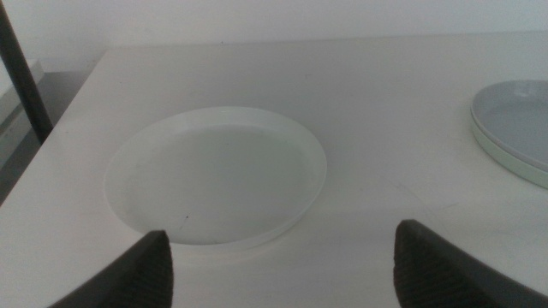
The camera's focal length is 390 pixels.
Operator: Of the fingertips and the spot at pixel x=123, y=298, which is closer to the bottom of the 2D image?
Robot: The spot at pixel x=123, y=298.
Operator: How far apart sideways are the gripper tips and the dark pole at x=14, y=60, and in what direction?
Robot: Left 9.7 in.
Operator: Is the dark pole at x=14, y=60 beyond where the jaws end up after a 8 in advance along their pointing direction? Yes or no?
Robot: Yes.
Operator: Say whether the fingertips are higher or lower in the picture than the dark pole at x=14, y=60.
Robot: Lower.
